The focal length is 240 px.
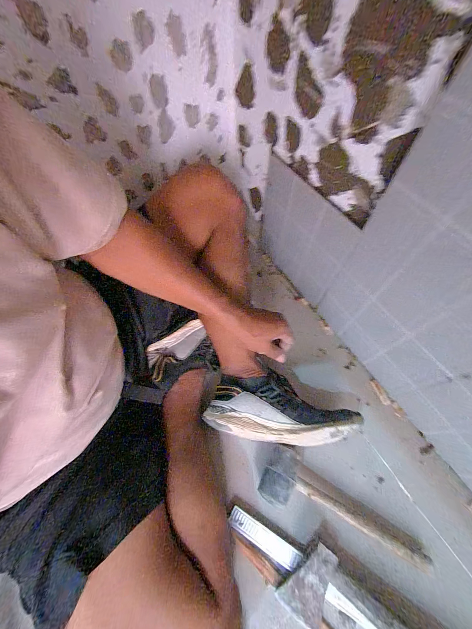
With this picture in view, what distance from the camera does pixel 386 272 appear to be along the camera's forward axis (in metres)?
0.38

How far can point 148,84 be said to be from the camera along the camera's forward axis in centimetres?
44.5

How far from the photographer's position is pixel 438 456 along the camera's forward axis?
446mm

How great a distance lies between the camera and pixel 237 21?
423 mm

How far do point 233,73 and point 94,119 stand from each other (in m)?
0.27

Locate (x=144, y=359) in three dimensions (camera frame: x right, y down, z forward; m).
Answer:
(-0.175, 0.092, 0.452)

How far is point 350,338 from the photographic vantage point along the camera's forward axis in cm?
52.9

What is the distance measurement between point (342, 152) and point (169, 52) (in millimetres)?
341

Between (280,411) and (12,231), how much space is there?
411 millimetres

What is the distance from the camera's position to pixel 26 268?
207 millimetres

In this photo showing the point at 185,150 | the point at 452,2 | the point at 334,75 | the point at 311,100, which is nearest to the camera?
the point at 452,2

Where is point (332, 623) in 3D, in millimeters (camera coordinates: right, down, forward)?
(149, 484, 340)

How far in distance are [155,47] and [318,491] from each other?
31.45 inches

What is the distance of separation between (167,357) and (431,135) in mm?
493

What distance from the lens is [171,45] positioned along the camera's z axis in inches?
16.68

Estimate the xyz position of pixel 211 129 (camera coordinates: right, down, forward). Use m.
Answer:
(-0.054, -0.404, 0.554)

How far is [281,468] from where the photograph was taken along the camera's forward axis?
1.297 ft

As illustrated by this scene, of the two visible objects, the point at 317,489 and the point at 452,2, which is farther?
the point at 317,489

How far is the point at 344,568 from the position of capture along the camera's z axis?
34.6cm

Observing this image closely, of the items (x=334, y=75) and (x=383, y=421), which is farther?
(x=383, y=421)

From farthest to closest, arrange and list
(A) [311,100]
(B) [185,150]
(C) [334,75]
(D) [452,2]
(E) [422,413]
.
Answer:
(B) [185,150], (E) [422,413], (A) [311,100], (C) [334,75], (D) [452,2]

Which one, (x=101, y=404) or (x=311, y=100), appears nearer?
(x=101, y=404)

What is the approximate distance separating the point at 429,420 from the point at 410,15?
56.3 cm
